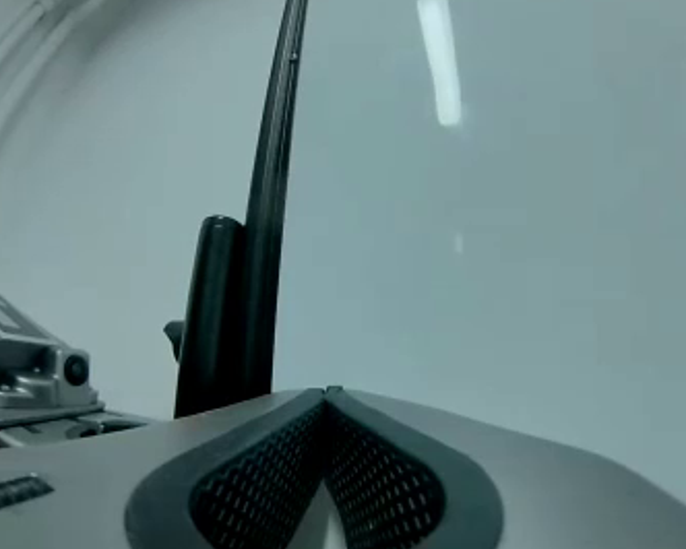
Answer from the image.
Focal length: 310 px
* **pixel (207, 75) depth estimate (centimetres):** 76.5
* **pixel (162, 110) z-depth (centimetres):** 76.5
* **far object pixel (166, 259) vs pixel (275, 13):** pixel (275, 13)
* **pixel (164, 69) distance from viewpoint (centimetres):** 84.0
